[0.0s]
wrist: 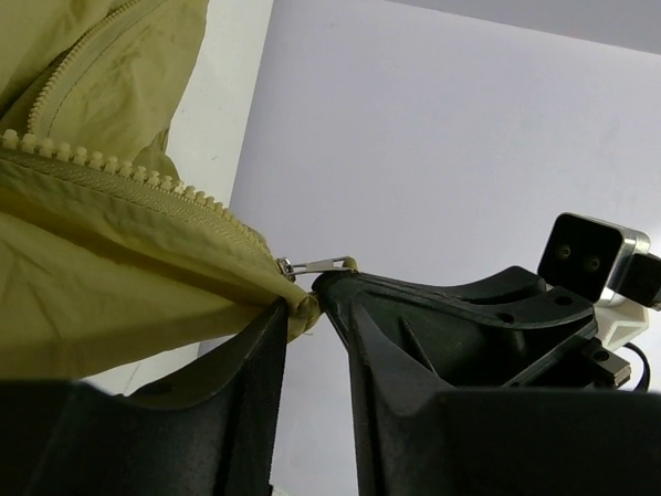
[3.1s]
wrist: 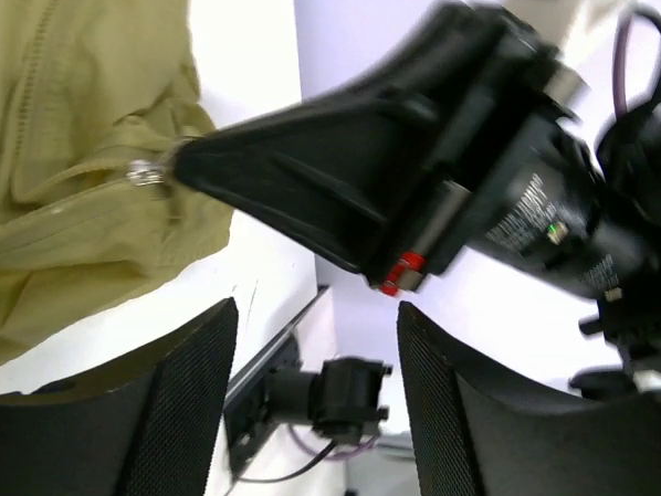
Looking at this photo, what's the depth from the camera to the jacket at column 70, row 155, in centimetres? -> approximately 23.3 cm
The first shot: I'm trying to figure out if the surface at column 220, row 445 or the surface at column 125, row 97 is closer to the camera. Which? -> the surface at column 220, row 445
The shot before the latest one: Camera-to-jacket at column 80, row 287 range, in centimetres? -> approximately 14.3 cm
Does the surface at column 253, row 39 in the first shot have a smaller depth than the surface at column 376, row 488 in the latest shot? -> yes
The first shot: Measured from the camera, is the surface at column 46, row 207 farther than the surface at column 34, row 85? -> no
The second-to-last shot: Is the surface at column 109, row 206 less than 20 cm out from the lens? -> yes
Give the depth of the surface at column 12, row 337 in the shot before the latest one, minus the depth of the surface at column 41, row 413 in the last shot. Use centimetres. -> 9.3 cm
